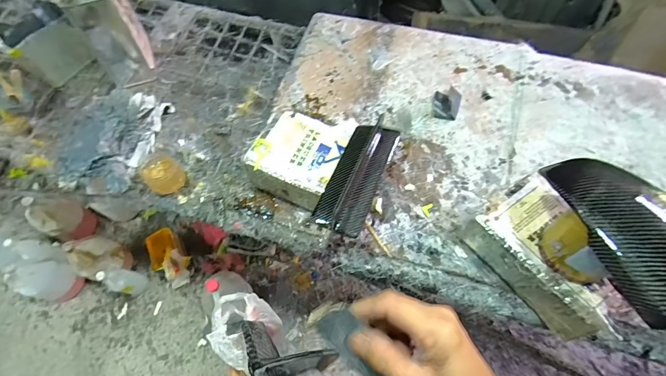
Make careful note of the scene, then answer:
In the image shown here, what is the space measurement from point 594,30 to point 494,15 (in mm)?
402

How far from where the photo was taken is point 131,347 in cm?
135.1

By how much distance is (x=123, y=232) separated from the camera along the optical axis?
154.2 cm

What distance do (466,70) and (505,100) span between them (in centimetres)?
11.9

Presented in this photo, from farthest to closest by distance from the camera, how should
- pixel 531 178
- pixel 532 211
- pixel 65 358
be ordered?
pixel 65 358
pixel 531 178
pixel 532 211

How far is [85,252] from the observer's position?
4.208 ft

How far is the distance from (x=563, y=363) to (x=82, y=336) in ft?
5.177

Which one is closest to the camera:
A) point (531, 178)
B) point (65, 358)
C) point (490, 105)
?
point (531, 178)

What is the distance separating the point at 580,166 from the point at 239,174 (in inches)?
25.40

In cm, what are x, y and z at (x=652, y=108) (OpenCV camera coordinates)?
(70.0, -17.4, 81.3)

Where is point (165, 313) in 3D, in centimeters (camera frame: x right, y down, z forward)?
(-64.2, 48.0, 139.2)

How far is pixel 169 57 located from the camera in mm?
1000

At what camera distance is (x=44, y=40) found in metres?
0.916

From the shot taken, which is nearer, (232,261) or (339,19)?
(339,19)

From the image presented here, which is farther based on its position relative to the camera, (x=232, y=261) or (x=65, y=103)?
(x=232, y=261)

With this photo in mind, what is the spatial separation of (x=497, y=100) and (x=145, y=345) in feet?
4.676

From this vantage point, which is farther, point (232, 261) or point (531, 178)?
point (232, 261)

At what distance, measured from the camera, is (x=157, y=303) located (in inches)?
55.42

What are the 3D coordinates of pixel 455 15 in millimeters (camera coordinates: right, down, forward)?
(522, -733, 1568)

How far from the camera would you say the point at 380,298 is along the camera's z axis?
0.268 meters

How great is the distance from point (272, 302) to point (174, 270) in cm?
37.0

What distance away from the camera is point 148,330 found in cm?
137.2

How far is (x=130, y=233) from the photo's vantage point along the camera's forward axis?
1.533 m
